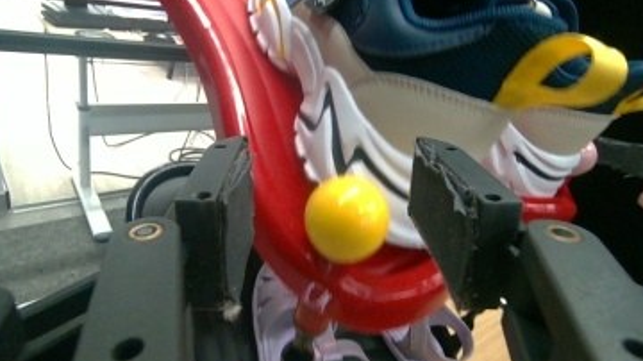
If I poke the left side of the sandal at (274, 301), as seen in the image, does it move closer to the sneaker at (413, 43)?
=> yes
If a depth map placed the yellow ball at the distance where the sandal really is, would the mapped distance for the yellow ball be too high or too low?
=> too high
Reading the image from its top edge downward, does the sandal come after the yellow ball?
=> yes
If the gripper traveled in a straight line from the camera to each object, which trip would be longer, the sneaker or the sandal?
=> the sandal
A curtain drawn across the picture starting from the right side would cover which first, the sandal or the sneaker?
=> the sneaker
Turn the image a quarter turn anticlockwise: which of the yellow ball or the sneaker is then nearer the right-hand edge?
=> the yellow ball
